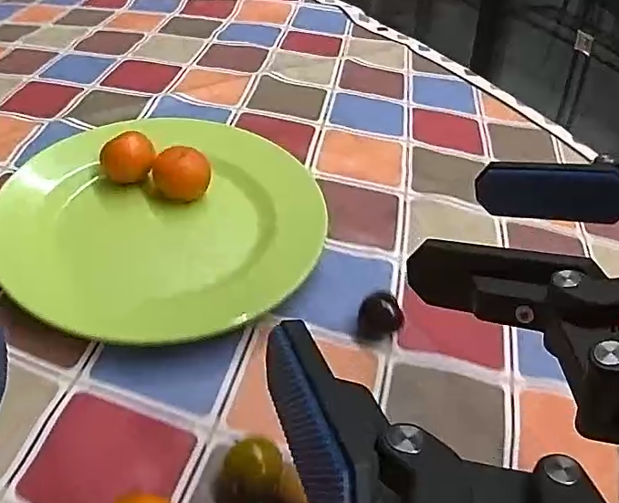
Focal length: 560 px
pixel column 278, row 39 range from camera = 0.63 m
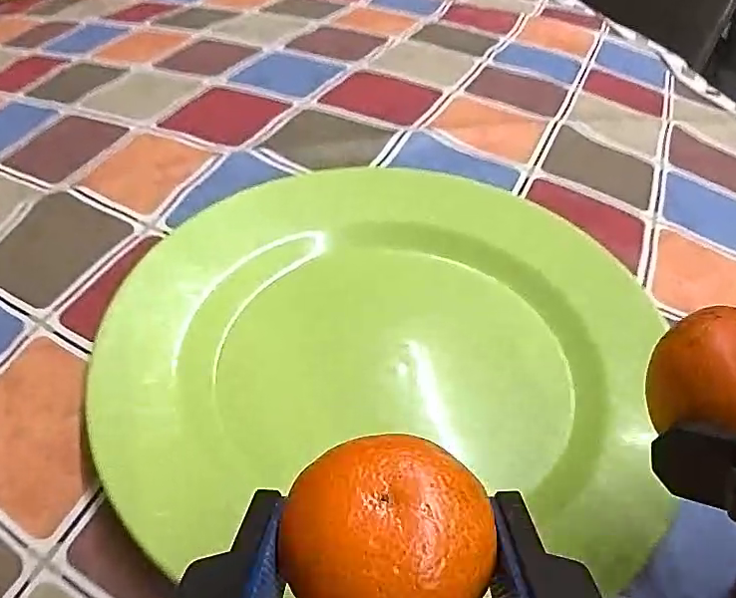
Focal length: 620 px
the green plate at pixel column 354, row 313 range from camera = 0.25 m
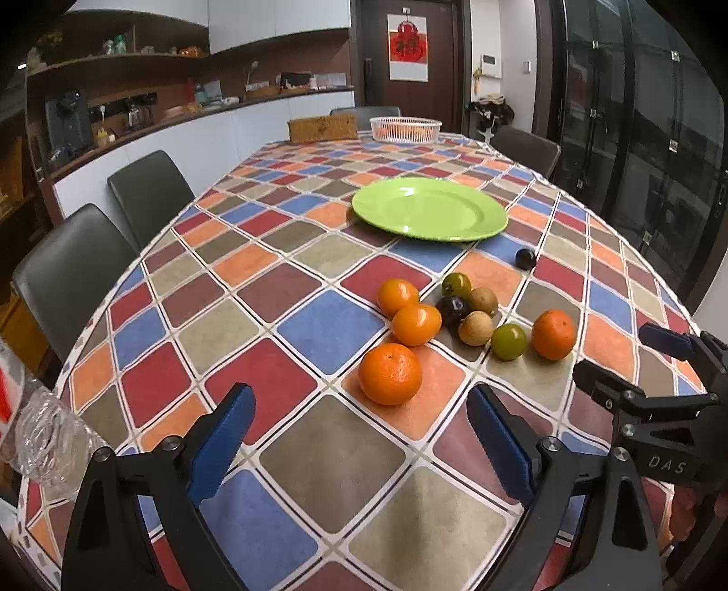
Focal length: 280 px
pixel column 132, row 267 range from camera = 0.33 m
